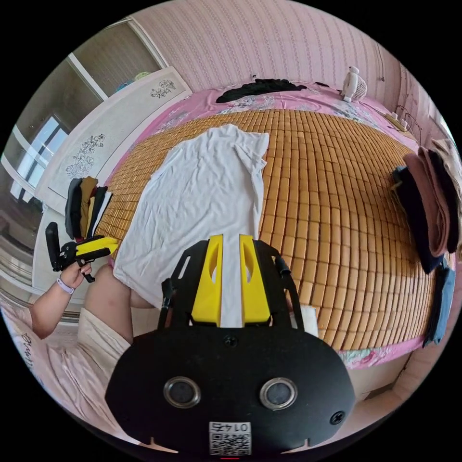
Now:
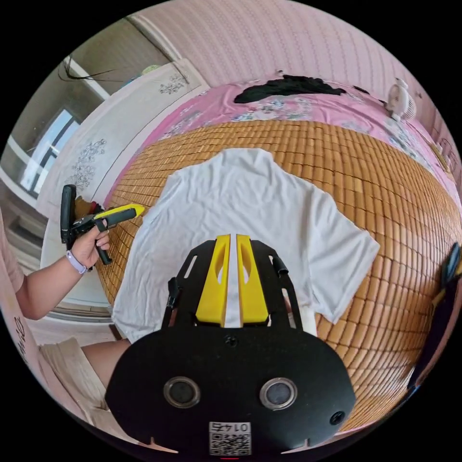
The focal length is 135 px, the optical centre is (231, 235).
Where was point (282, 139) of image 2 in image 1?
[252, 120]
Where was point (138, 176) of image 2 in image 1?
[138, 160]
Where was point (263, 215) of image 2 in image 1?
[241, 154]
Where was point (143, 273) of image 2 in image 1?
[154, 208]
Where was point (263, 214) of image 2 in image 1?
[241, 153]
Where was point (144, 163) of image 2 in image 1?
[142, 151]
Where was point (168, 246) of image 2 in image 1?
[176, 183]
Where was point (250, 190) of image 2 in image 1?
[232, 145]
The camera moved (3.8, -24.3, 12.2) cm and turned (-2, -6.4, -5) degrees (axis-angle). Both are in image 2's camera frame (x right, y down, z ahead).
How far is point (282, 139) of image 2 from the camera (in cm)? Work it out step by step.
Match in image 1: (252, 120)
Lens distortion: too large to triangulate
Depth ~ 33.8 cm
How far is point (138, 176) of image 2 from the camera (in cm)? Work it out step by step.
Match in image 1: (138, 160)
Lens distortion: too large to triangulate
Depth ~ 61.5 cm
